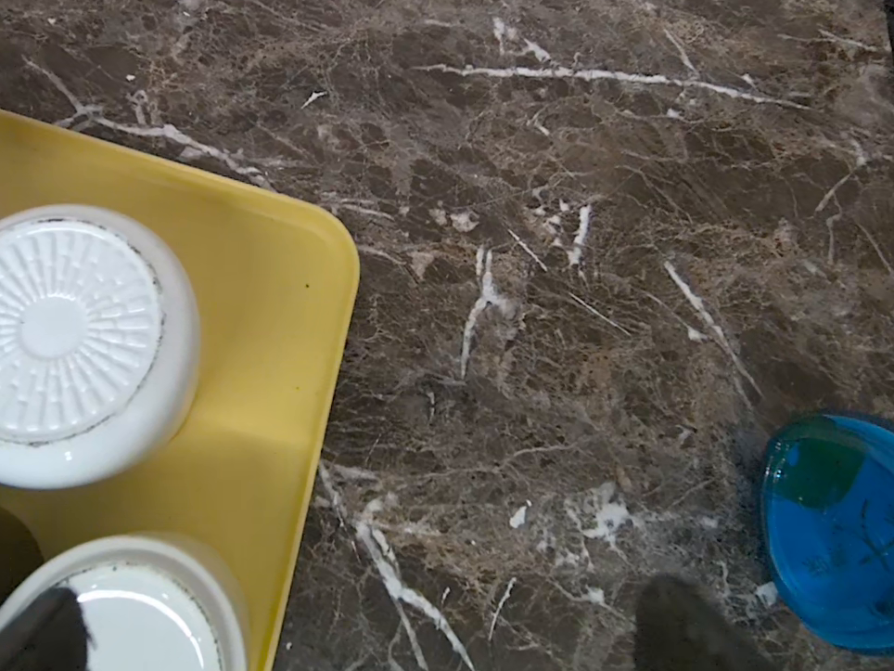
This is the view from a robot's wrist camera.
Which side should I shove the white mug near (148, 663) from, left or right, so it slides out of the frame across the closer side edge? right
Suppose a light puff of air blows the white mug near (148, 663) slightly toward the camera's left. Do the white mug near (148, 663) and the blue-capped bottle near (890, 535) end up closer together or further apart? further apart
